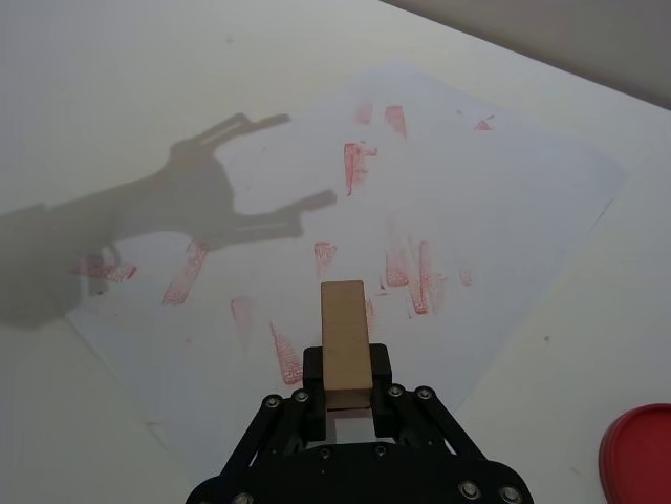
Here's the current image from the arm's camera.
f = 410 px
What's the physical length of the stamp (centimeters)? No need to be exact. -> Probably 5 cm.
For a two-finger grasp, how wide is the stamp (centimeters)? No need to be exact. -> Around 2 cm, I'd say.
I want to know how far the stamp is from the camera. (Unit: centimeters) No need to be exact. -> Roughly 16 cm.
